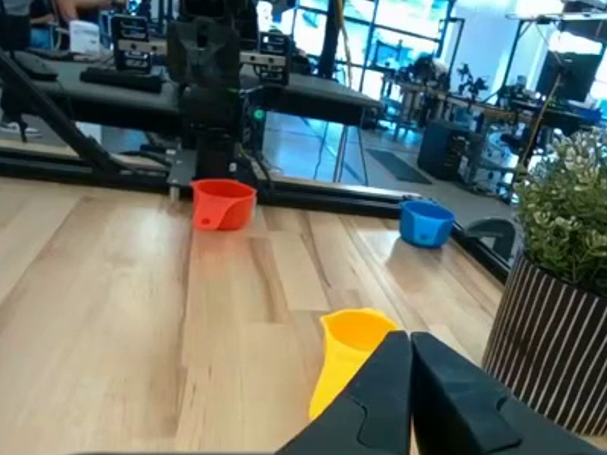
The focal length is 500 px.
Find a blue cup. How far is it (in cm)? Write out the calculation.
Position in the image: (426, 216)
Edge pixels: (400, 224), (452, 224)
Size in pixels = 452 − 400 = 52 px
Actual size ≈ 7.3 cm
Depth = focal length × actual size / size in pixels = 500 × 7.3 / 52 = 70.2 cm
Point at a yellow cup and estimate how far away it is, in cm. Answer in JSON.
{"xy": [356, 327], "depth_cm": 42.0}
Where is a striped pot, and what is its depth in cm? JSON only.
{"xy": [575, 346], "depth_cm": 36.2}
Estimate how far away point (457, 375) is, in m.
0.082
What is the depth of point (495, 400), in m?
0.072
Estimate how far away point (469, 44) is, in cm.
505.0
